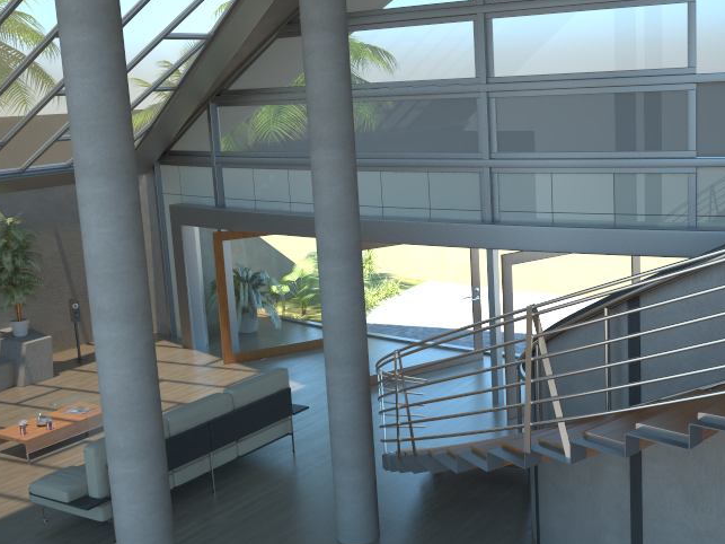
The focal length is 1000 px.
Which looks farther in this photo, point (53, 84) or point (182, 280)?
point (182, 280)

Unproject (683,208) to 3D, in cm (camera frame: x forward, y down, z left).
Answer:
(1061, -69, -348)

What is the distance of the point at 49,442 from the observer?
1172 cm

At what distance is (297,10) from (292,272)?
398 centimetres

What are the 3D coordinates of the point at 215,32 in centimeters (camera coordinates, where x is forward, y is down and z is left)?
(1266, -299, 182)

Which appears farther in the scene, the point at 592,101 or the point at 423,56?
the point at 423,56

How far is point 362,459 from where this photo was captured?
8670mm

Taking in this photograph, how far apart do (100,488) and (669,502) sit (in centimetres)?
521

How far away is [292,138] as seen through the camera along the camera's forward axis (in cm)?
1385

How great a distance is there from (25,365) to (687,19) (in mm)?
10026

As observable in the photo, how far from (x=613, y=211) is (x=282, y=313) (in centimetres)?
597

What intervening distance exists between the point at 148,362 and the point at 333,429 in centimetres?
245

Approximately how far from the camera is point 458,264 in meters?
13.9

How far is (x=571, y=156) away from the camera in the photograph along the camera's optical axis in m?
11.2

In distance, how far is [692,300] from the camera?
19.1 feet

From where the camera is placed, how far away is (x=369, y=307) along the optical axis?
43.6 ft

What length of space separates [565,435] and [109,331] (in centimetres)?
305

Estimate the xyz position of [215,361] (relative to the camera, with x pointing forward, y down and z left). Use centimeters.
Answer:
(1519, 134, 218)

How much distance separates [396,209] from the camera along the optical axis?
42.1ft

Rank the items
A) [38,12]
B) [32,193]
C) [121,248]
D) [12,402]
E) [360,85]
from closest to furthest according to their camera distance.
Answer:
[121,248] < [38,12] < [360,85] < [12,402] < [32,193]

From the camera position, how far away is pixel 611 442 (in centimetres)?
494

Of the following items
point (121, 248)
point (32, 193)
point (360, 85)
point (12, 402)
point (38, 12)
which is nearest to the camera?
point (121, 248)

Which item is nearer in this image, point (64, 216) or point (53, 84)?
point (53, 84)
